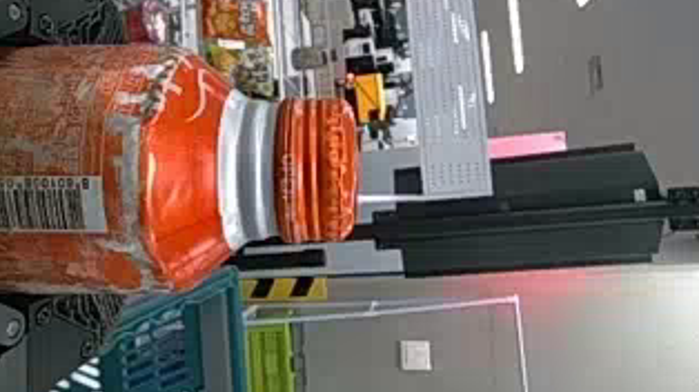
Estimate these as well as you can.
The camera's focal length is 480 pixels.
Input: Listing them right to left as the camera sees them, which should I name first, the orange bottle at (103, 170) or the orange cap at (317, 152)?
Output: The orange cap
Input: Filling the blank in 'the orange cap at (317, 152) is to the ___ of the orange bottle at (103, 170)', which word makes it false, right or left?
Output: Left
